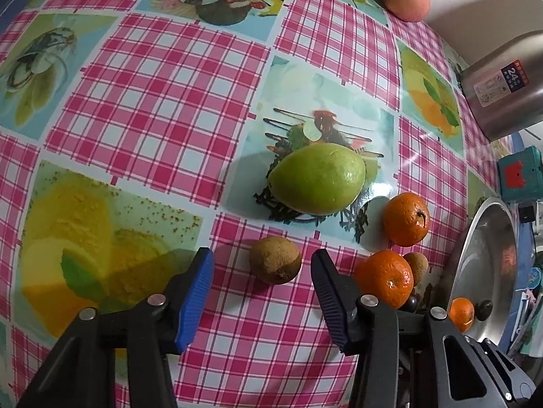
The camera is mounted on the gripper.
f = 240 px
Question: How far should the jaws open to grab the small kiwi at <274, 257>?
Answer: 2.6 cm.

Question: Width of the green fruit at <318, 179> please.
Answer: 3.7 cm.

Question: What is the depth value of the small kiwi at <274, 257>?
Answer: 11.4 cm.

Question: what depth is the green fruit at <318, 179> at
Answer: 11.7 cm.

